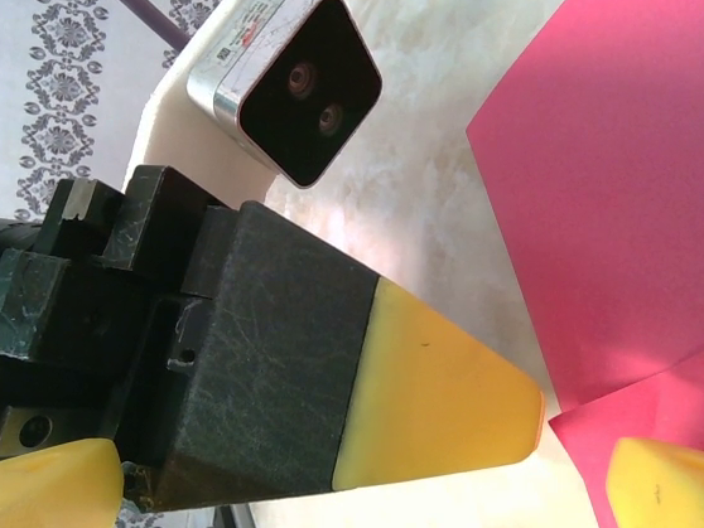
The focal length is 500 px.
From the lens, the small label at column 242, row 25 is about 4.5 inches away.
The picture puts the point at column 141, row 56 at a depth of 22.5 inches.
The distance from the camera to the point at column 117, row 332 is 3.6 inches.
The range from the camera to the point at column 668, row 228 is 4.3 inches.
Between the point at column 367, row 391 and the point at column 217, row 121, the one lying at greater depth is the point at column 217, row 121.
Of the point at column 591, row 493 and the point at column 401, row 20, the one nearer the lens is the point at column 591, row 493.
